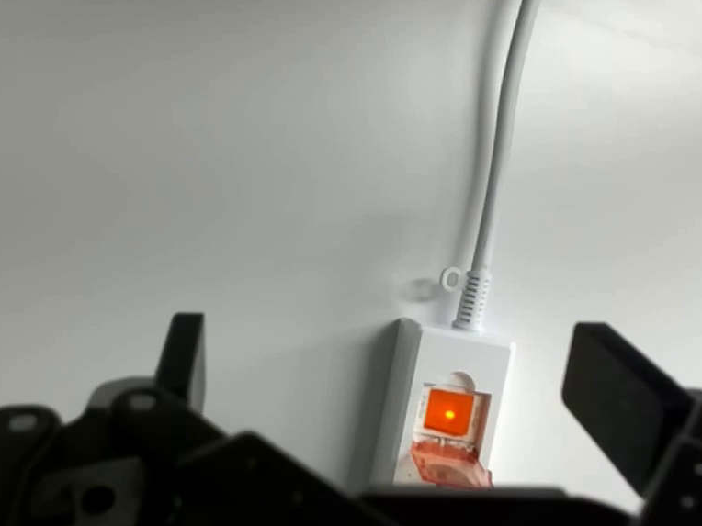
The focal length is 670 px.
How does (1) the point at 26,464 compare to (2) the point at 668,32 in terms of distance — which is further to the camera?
(2) the point at 668,32

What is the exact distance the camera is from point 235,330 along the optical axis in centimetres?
35.4

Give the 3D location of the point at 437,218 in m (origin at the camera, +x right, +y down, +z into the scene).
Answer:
(0.045, -0.024, 0.365)

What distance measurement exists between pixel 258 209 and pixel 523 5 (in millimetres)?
172

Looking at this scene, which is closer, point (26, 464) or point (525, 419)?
point (26, 464)

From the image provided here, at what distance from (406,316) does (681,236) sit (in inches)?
5.94

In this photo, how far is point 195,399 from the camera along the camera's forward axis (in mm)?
132

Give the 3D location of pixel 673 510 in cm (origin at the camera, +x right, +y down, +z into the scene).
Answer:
(4.0, 3.1, 9.0)

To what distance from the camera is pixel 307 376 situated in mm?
360

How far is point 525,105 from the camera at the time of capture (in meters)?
0.37

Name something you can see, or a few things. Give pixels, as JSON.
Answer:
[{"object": "clear reddish cover", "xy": [450, 464]}, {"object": "white cord", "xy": [507, 108]}]

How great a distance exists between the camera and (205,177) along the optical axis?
0.35m

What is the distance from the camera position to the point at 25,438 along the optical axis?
0.319 ft

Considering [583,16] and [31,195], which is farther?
[583,16]

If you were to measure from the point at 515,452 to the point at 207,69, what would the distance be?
262 millimetres

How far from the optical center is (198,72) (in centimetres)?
34.4

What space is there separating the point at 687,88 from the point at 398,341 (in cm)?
20.0

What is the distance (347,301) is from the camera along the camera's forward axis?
0.36m
